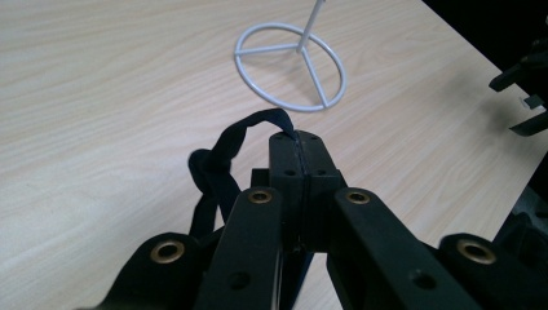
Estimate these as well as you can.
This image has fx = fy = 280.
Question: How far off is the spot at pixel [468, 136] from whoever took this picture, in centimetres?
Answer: 37.4 cm

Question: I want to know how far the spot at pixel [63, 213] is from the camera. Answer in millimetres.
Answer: 194 mm

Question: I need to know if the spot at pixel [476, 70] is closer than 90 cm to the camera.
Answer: Yes

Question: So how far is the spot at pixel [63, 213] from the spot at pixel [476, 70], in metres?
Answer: 0.589 m

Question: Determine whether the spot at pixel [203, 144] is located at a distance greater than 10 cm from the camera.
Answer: Yes

